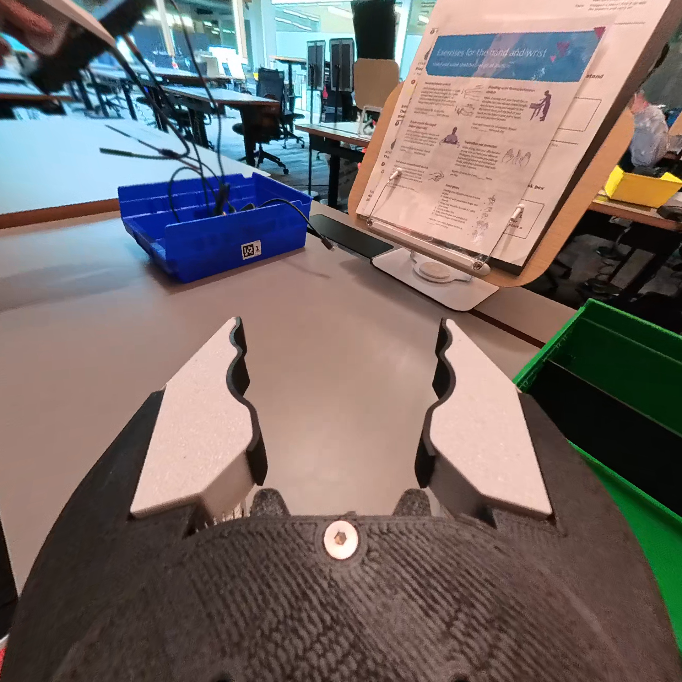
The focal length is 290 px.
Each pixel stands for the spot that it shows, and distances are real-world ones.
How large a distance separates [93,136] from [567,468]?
169.8cm

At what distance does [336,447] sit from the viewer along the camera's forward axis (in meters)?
0.296

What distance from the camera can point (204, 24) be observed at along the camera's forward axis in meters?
4.813

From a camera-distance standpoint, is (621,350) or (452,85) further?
(452,85)

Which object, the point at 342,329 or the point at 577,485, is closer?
the point at 577,485

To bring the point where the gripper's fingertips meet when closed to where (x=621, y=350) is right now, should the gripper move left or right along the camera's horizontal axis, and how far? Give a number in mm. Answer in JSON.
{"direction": "right", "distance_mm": 351}

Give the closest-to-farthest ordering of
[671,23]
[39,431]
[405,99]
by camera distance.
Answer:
[39,431], [671,23], [405,99]

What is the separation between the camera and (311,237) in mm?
669

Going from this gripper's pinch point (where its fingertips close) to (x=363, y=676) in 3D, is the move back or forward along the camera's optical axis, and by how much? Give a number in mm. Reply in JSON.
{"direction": "back", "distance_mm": 116}

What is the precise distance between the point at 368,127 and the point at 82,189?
84.33 inches

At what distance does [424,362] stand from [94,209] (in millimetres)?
798

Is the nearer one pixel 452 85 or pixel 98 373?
pixel 98 373

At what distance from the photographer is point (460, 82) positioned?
413 millimetres

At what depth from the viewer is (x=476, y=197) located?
412mm

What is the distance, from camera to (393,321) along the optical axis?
46.5 cm

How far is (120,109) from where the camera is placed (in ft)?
15.800

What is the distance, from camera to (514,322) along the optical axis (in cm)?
49.2

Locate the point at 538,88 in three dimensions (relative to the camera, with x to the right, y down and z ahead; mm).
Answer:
(253, -323, 366)

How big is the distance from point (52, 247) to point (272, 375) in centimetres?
53.0

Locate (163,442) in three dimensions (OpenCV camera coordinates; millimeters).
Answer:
(-44, 25, 70)

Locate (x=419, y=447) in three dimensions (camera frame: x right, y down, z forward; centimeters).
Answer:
(2.1, 2.9, 7.8)

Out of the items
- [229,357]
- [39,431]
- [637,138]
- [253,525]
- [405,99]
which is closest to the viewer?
[253,525]

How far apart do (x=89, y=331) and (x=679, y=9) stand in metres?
0.783

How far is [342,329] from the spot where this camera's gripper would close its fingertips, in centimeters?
28.4

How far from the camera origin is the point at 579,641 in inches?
1.56

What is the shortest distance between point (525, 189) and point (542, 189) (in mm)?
20

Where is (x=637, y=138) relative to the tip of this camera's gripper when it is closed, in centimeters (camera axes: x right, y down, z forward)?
(144.1, -97.0, 123.7)
